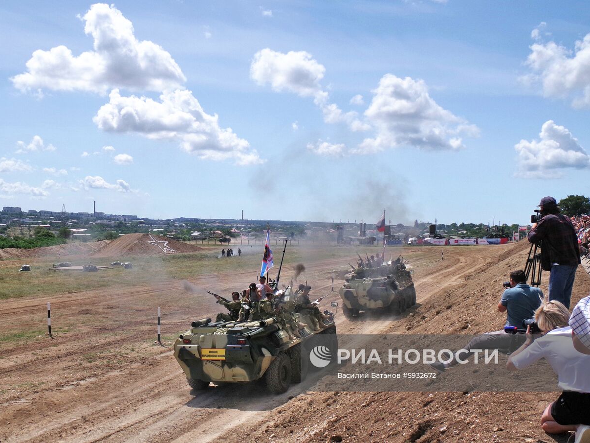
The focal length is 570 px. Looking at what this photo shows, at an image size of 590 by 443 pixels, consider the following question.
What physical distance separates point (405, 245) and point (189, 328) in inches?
2300

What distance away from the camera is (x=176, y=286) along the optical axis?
34135mm

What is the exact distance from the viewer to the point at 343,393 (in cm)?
1028

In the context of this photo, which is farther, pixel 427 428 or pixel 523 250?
pixel 523 250

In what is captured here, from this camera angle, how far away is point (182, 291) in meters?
31.8

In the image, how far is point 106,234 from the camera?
216 ft

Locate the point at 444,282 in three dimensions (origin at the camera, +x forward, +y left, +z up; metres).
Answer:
(33.97, -9.01, -3.68)

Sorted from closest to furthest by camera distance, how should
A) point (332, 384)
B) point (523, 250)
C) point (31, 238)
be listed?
1. point (332, 384)
2. point (523, 250)
3. point (31, 238)

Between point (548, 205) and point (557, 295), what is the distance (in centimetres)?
131

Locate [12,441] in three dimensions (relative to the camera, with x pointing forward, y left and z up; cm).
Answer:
(949, 472, -368)

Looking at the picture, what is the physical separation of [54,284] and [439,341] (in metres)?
29.9

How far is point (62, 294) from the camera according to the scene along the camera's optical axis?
30596mm

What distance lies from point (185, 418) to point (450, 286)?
23.8m

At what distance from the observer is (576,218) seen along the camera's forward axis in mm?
27364

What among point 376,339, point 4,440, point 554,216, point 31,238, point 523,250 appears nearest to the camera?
point 554,216

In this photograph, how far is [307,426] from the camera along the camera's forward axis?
29.8 ft

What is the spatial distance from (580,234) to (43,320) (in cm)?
2010

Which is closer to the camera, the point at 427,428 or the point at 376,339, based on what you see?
the point at 427,428

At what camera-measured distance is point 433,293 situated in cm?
2924

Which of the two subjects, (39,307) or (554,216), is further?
(39,307)

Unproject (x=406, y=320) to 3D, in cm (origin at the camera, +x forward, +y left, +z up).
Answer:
(2019, -399, -354)

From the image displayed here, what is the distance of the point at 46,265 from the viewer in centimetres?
4715

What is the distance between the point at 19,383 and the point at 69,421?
3243 millimetres
